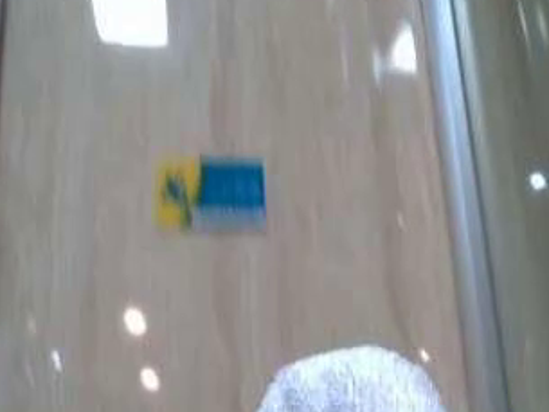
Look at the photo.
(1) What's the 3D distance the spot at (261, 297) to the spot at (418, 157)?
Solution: Around 9.8 inches
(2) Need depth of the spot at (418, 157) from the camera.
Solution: Around 29.1 inches
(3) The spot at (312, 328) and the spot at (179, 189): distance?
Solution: Around 7.4 inches
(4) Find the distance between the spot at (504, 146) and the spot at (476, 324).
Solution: Around 7.0 inches
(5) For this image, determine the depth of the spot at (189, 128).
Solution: Around 27.8 inches
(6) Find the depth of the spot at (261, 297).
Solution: Around 25.6 inches
